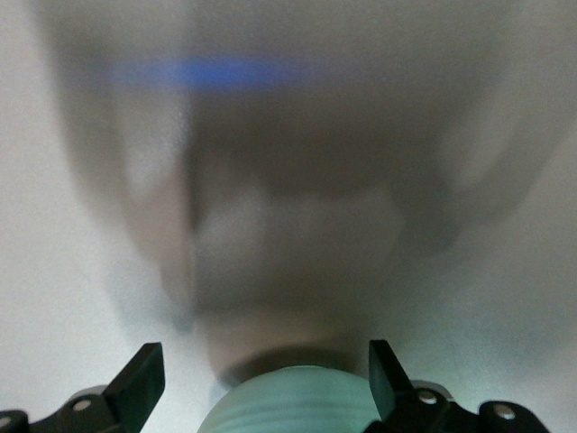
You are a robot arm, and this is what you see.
What is the distance between the camera and the point at x=389, y=241? Use centimetres.
13.7 centimetres
Distance from camera: which is greater, the point at x=71, y=290 or the point at x=306, y=124?
the point at x=71, y=290
11 centimetres: is the point at x=115, y=288 farther than that from the camera? True or false?
true
